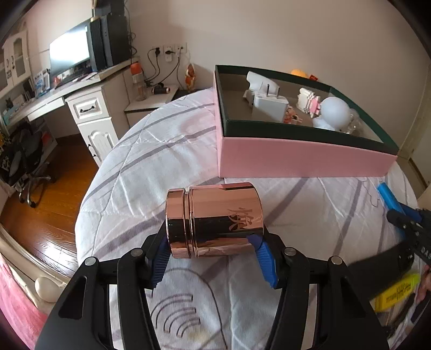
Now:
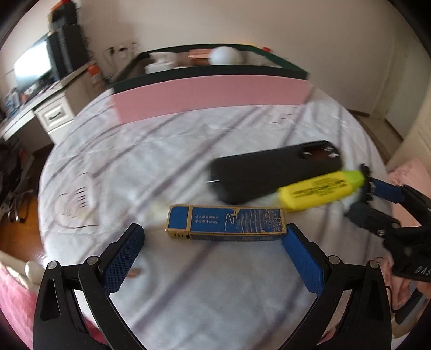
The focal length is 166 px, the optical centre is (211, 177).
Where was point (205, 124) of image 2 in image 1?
[332, 206]
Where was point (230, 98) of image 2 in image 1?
[346, 171]
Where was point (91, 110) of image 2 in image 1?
[155, 131]
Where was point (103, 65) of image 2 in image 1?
[146, 65]
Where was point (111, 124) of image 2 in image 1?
[204, 173]
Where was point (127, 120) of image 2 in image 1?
[233, 173]
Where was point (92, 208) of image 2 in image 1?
[215, 330]
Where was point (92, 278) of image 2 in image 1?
on the gripper
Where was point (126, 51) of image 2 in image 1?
[172, 55]
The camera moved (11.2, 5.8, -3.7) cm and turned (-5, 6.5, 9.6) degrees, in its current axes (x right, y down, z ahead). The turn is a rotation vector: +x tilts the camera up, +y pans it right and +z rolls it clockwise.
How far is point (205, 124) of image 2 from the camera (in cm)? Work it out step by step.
Match in image 1: (332, 206)
Lens distortion: too large to triangulate
Depth by eye ≈ 18.1 cm
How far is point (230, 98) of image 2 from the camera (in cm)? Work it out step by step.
Match in image 1: (346, 171)
Lens distortion: too large to triangulate
Depth by eye ≈ 20.1 cm
